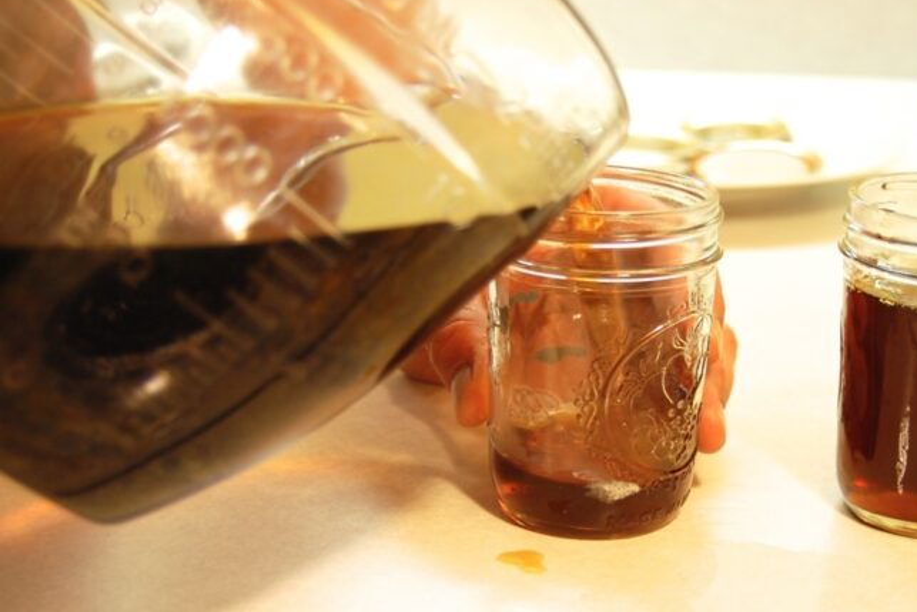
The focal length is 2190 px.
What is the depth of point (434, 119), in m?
0.515
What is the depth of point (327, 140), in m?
0.529
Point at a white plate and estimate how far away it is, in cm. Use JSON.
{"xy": [802, 106], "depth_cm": 119.7}
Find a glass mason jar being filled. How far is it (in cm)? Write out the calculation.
Location: (606, 358)
Edge pixels: (566, 532), (643, 170)
Size in the image = √((643 − 566)² + (532 − 170)²) = 370 px
Physical size ≈ 10.4 cm
Depth = focal length × physical size ÷ size in the image = 2190 × 10.4 ÷ 370 = 61.6 cm
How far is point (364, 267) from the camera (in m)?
0.509
